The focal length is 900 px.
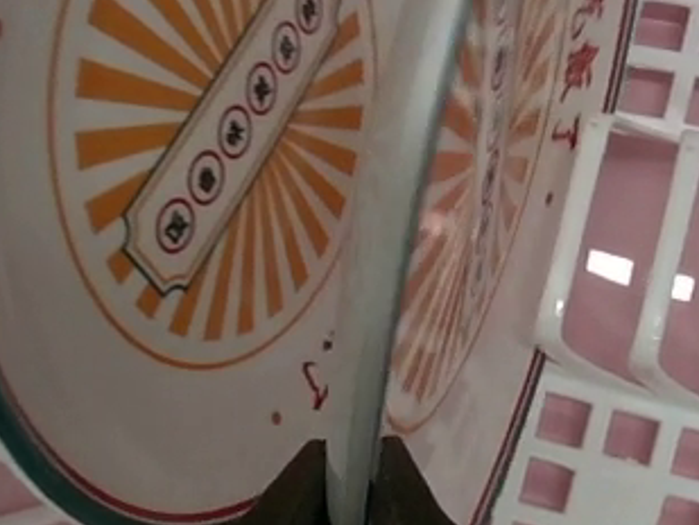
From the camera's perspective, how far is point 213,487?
19.4 centimetres

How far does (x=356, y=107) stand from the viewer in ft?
0.77

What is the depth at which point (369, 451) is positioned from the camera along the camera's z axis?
12.3 cm

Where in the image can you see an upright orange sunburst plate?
(510, 87)

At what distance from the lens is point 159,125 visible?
175 mm

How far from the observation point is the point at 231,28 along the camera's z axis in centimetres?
18.8

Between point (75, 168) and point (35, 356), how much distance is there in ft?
0.11

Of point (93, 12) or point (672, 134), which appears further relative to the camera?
point (672, 134)

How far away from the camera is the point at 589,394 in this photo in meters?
0.26

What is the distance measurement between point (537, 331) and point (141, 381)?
0.12m

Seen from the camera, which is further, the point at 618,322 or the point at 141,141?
the point at 618,322

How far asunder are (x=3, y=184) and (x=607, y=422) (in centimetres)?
18.1

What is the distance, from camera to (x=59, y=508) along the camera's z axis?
147 millimetres

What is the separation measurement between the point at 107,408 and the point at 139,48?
2.58 inches

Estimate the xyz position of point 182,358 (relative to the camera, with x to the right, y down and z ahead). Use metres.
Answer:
(-0.035, 0.021, 0.190)

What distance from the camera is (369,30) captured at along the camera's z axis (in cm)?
23.1

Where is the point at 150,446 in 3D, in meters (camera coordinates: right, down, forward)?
(-0.039, 0.036, 0.175)

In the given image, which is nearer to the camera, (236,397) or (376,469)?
(376,469)
